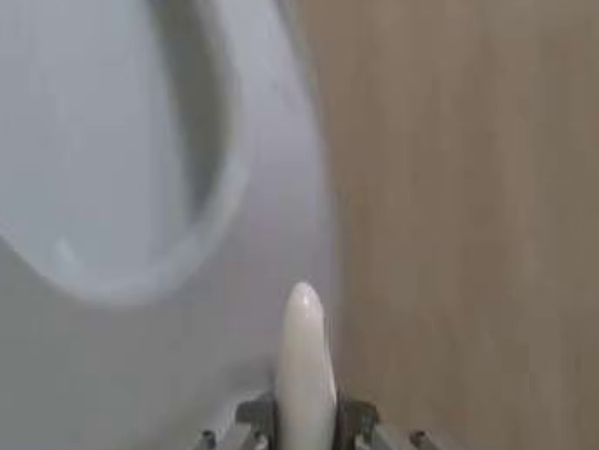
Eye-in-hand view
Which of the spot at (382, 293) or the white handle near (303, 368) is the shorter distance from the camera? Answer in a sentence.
When the spot at (382, 293) and the white handle near (303, 368) are compared by distance to the camera, the closer is the white handle near (303, 368).
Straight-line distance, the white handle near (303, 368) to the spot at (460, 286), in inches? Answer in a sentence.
The 3D distance between the white handle near (303, 368) and the spot at (460, 286) comes to 20.1 in.
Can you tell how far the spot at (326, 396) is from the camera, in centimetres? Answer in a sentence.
Looking through the camera, the spot at (326, 396) is about 19.1 cm away.
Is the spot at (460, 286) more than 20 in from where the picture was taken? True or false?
True
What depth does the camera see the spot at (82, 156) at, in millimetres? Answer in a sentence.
The spot at (82, 156) has a depth from the camera of 329 mm.
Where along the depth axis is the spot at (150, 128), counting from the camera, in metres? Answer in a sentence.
The depth of the spot at (150, 128) is 0.374 m.
